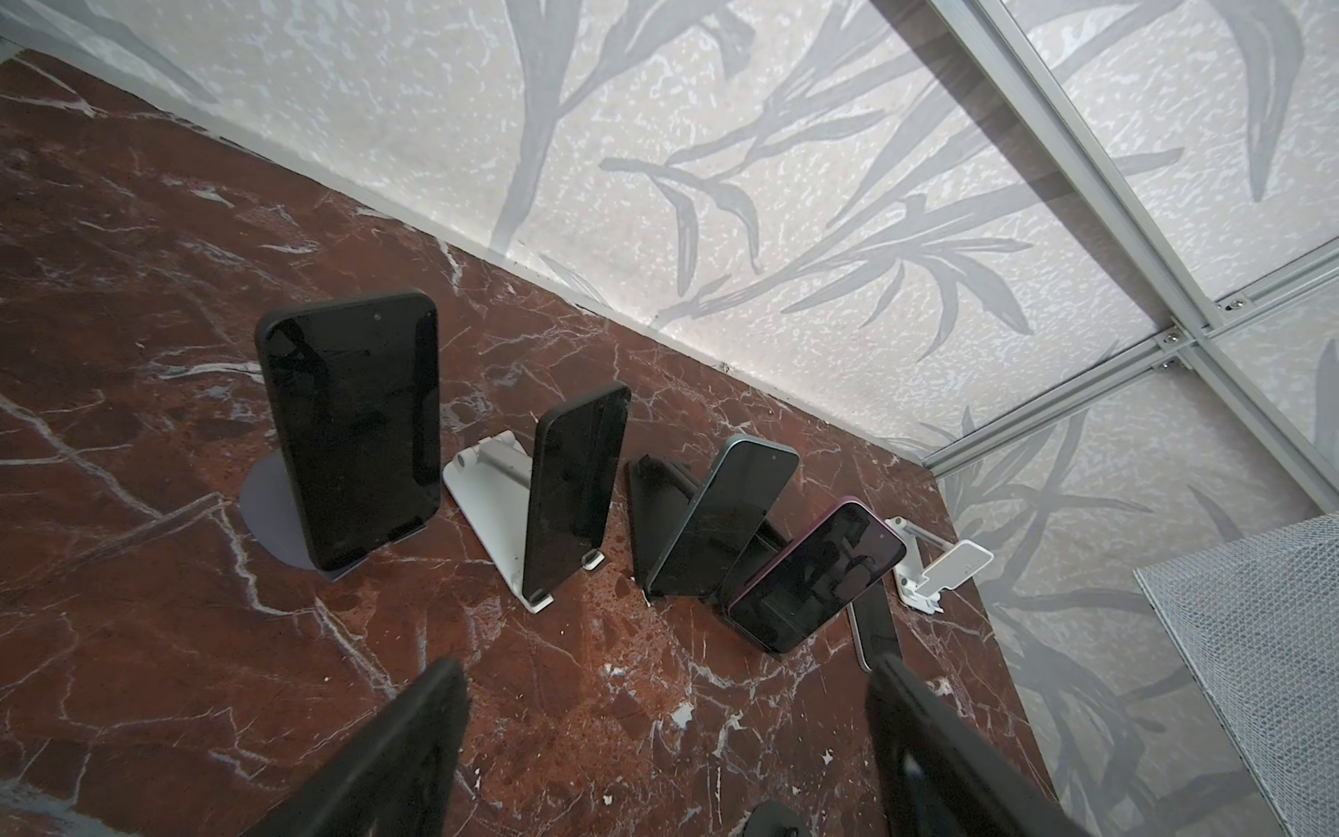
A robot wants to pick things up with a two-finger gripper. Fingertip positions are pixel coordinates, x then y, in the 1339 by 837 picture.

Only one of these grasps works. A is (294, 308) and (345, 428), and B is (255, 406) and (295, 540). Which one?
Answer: A

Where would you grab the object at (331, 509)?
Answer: [[234, 386], [448, 338]]

